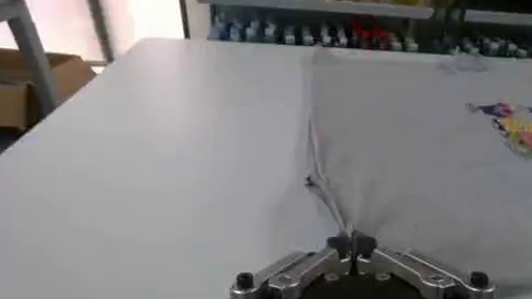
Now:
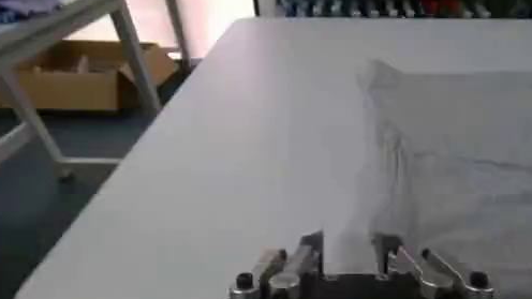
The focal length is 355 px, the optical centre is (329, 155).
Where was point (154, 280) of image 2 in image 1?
out of view
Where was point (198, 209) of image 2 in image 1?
[34, 257]
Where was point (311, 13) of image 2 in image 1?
[244, 34]
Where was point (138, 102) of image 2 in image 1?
hidden
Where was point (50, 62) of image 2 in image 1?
out of view
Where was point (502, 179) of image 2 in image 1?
[388, 216]
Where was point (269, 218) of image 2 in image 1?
[121, 266]
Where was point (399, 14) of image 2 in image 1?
[332, 41]
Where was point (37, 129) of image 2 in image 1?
out of view
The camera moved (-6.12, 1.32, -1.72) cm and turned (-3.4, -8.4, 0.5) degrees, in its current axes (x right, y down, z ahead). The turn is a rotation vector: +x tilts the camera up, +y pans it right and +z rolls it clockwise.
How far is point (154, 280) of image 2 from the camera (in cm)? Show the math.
Same point in image 1: out of view, so can't triangulate
Depth ≈ 25.1 cm
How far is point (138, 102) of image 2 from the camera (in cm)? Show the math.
Same point in image 1: hidden, so can't triangulate
Depth ≈ 195.6 cm
